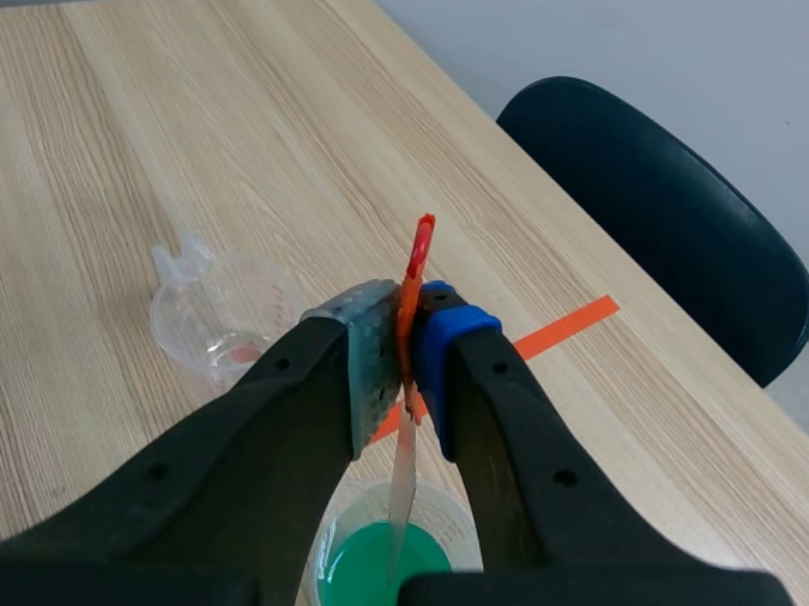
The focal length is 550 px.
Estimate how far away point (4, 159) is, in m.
0.51
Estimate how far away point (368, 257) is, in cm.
51.6
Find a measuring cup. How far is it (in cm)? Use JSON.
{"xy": [220, 309], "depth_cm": 43.5}
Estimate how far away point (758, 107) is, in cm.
97.7
